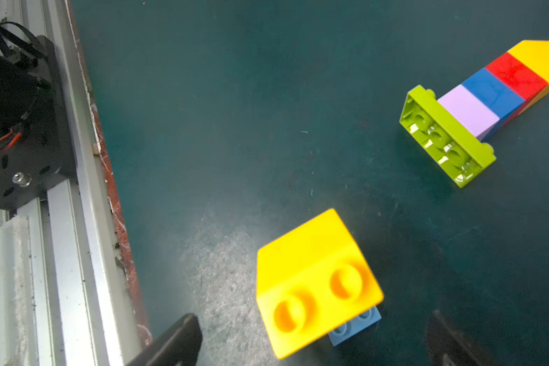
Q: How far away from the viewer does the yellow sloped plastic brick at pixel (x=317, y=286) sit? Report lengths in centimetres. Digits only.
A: 8.5
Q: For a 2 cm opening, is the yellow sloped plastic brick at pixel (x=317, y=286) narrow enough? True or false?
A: False.
